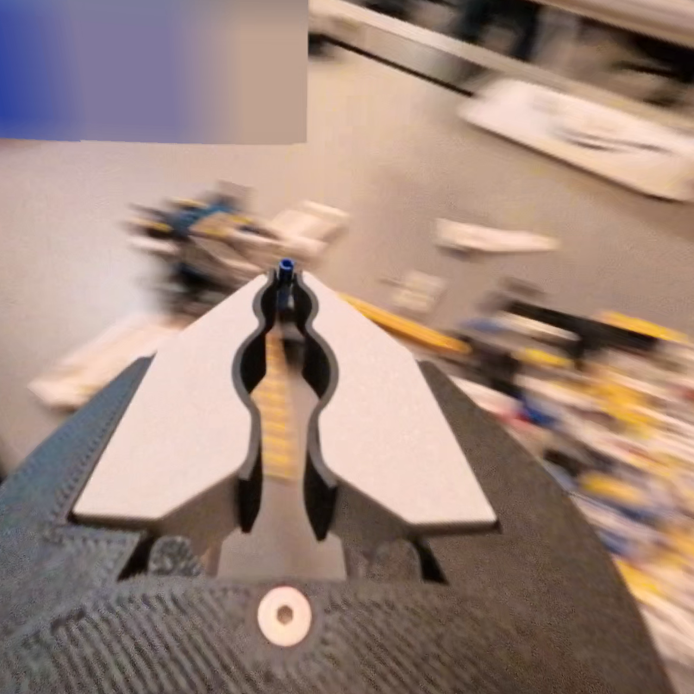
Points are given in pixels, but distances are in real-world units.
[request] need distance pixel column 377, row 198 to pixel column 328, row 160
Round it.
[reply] Approx. 7 cm
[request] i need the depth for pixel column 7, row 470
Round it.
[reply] Approx. 19 cm
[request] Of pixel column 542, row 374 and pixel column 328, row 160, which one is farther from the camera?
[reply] Pixel column 328, row 160
